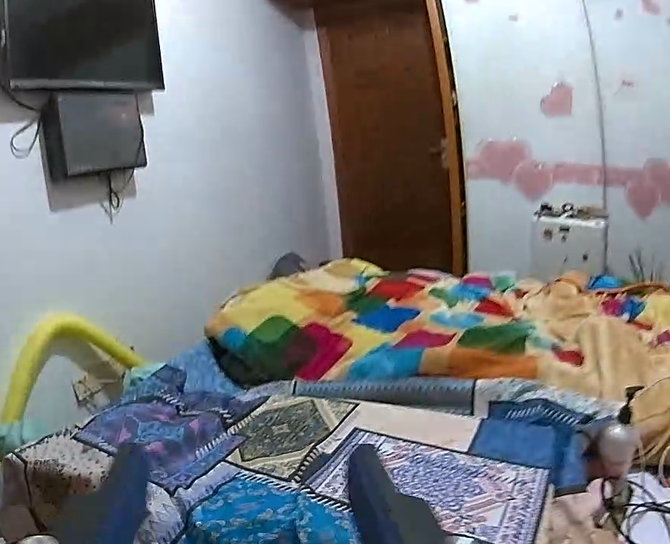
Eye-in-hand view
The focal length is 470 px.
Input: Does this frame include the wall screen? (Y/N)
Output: Y
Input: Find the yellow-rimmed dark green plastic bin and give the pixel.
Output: Not in this picture
